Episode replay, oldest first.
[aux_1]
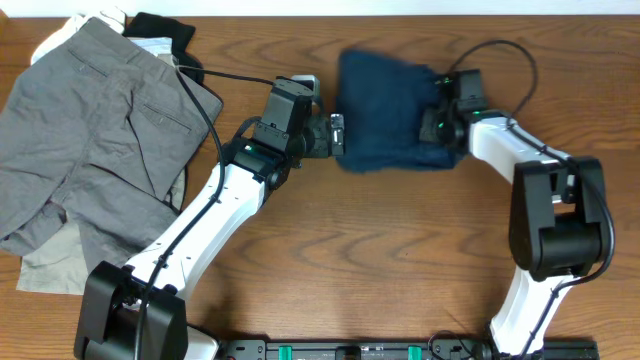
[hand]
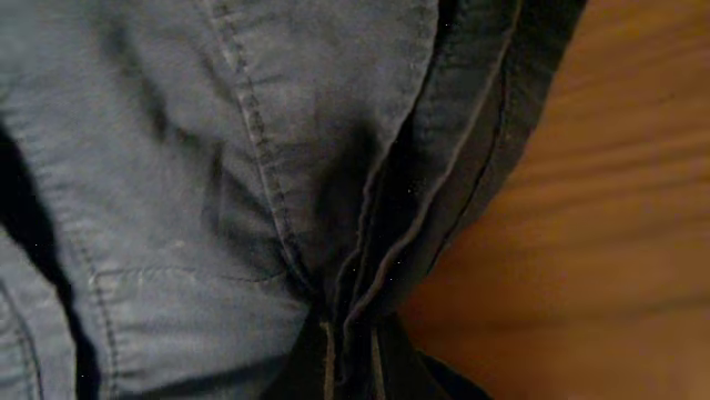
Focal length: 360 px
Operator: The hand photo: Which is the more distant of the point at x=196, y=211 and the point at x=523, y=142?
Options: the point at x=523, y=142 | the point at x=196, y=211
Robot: the point at x=196, y=211
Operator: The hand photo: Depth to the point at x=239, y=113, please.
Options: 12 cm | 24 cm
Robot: 12 cm
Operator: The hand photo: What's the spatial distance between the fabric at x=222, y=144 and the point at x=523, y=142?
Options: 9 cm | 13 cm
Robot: 9 cm
